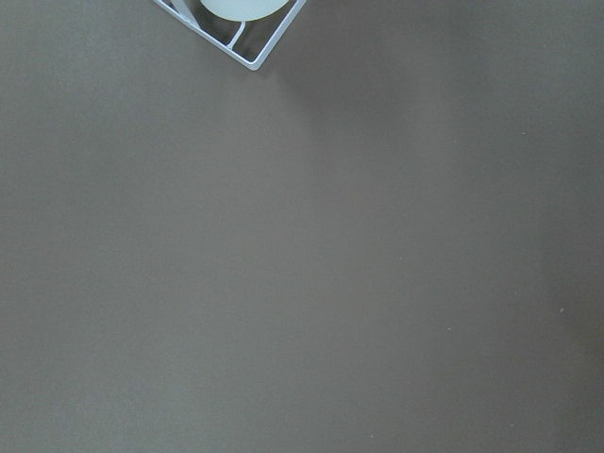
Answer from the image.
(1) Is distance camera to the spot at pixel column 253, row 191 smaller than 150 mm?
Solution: No
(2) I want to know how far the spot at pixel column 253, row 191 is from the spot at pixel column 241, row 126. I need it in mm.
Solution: Straight line: 55 mm.
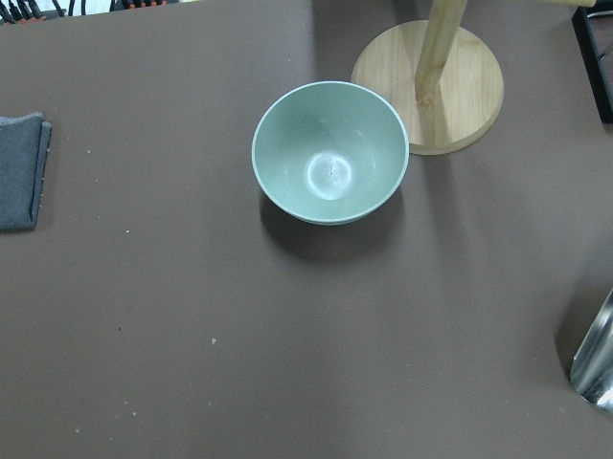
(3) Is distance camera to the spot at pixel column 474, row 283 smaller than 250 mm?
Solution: No
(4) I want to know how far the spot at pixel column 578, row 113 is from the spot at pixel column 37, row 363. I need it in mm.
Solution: Straight line: 561 mm.
